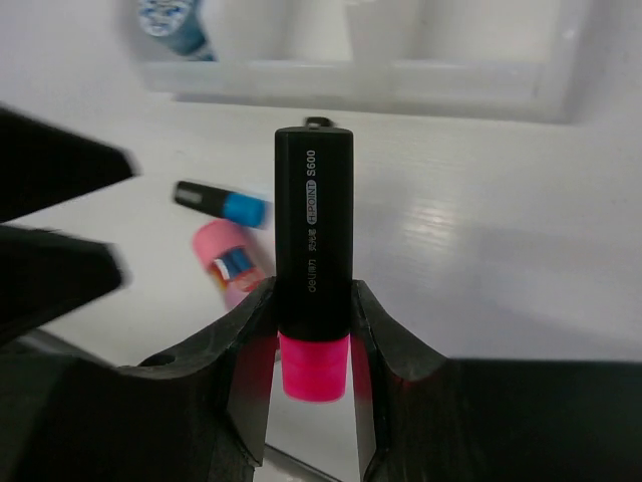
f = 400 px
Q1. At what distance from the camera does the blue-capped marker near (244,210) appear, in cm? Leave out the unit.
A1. 34.1

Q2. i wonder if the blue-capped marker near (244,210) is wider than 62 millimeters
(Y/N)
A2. N

